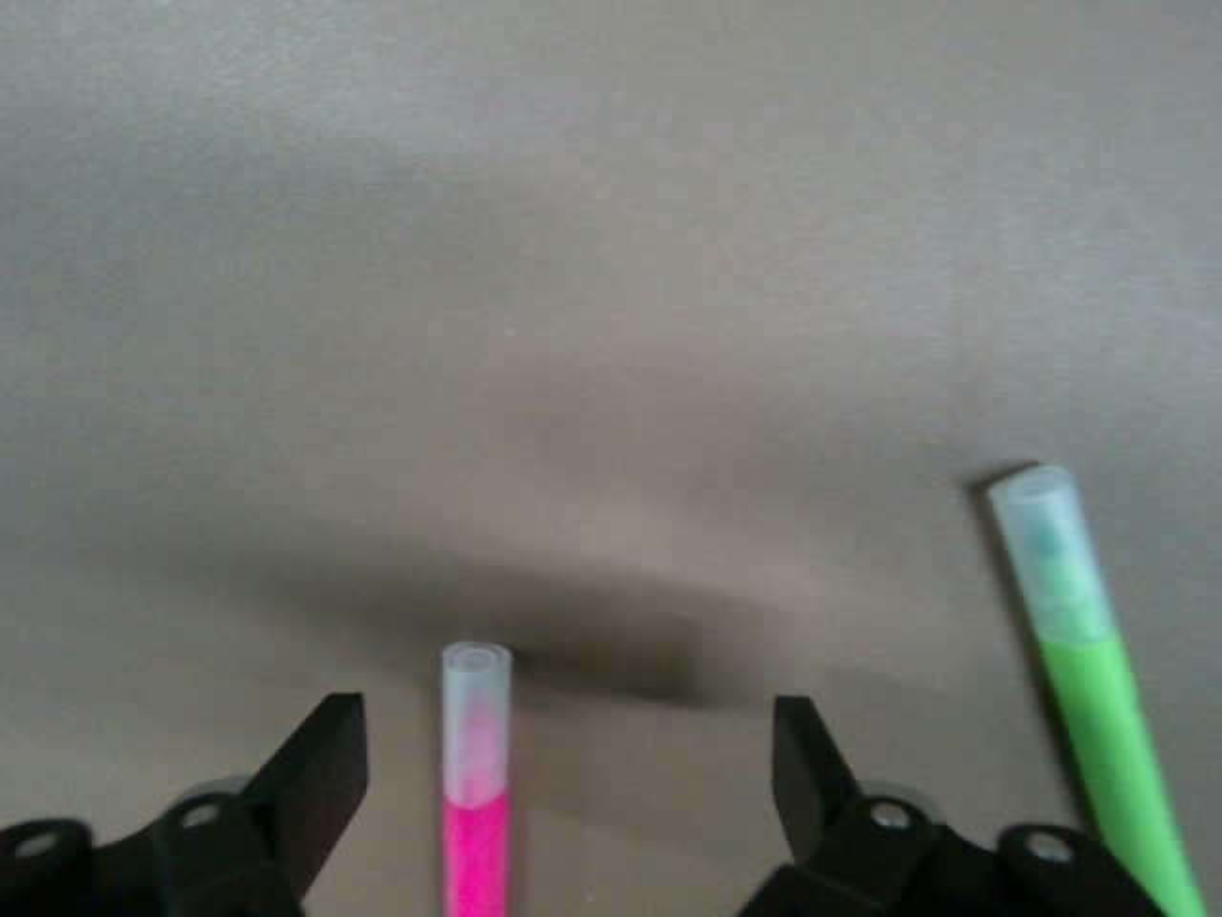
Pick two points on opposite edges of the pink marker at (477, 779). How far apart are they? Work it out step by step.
True size ≈ 1.5 cm
Endpoints: (443, 779), (506, 779)
Size in pixels = 506 - 443 = 63 px
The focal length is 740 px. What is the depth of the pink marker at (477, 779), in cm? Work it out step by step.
Distance from the camera = focal length · true size / size in pixels = 740 · 1.5 / 63 = 17.6 cm
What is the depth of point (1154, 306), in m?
0.142
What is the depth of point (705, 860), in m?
0.183
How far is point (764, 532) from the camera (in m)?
0.159
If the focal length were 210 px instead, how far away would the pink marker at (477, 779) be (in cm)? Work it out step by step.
Distance from the camera = focal length · true size / size in pixels = 210 · 1.5 / 63 = 5.0 cm
